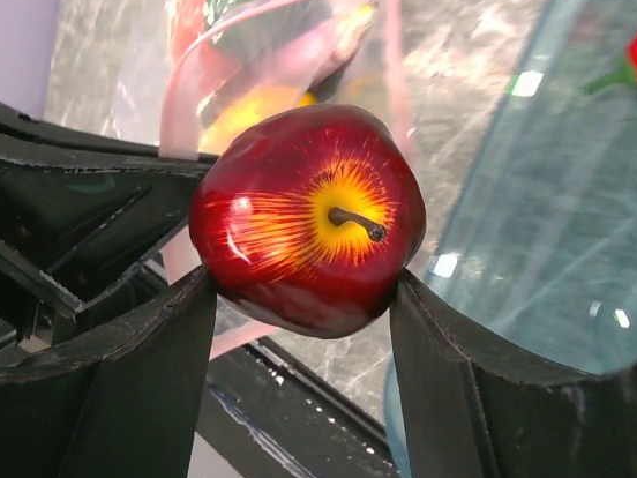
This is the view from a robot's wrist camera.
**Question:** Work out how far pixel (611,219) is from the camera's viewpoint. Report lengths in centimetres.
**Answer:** roughly 25.2 centimetres

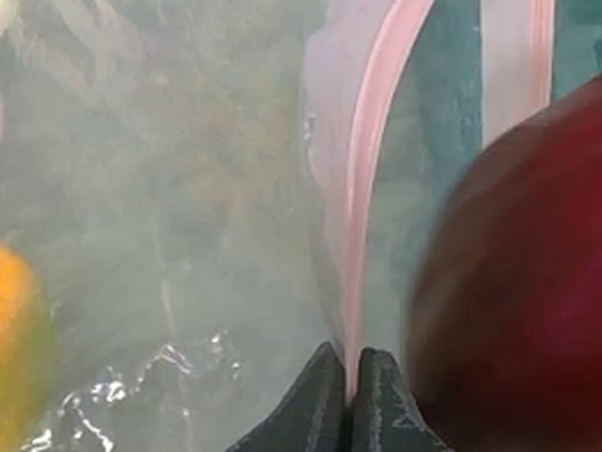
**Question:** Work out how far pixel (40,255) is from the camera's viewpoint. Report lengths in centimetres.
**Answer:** roughly 28.2 centimetres

